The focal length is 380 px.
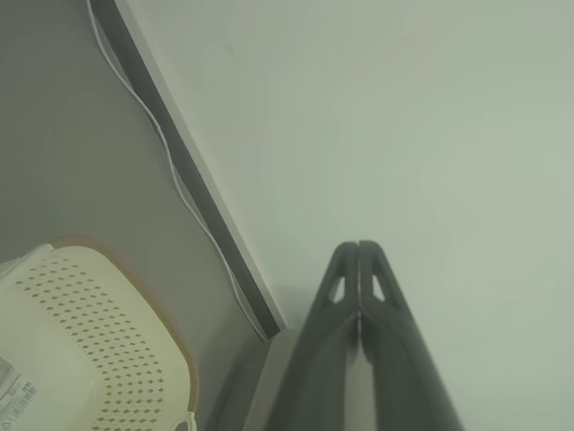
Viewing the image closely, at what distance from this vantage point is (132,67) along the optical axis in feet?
2.600

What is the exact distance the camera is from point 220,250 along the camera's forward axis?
0.964 meters

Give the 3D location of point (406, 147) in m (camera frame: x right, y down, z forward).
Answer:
(0.238, -0.136, 0.715)

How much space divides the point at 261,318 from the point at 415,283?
0.438 meters

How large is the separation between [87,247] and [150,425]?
0.868 ft

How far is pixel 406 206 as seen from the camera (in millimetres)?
778

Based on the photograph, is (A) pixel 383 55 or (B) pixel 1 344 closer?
(B) pixel 1 344

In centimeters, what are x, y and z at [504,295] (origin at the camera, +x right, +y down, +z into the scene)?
(52.4, 19.6, 81.4)

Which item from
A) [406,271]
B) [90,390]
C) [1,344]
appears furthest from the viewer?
[406,271]

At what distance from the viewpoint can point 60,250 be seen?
440 mm

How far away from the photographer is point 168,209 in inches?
33.34

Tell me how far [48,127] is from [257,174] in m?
0.363

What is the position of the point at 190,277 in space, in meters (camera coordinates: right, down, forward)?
(-0.202, 0.136, 0.864)

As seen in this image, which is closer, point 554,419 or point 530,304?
point 530,304

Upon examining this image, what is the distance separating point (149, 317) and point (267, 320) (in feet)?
1.843

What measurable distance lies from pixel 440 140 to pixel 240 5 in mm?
435

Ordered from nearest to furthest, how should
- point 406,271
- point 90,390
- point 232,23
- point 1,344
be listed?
point 1,344 < point 90,390 < point 232,23 < point 406,271

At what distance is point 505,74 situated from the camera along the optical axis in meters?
0.595

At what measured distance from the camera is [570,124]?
0.595 m

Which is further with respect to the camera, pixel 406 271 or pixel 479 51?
pixel 406 271

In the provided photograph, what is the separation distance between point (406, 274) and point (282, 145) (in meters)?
0.418

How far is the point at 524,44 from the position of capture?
563mm

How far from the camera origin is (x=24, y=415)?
0.506 metres
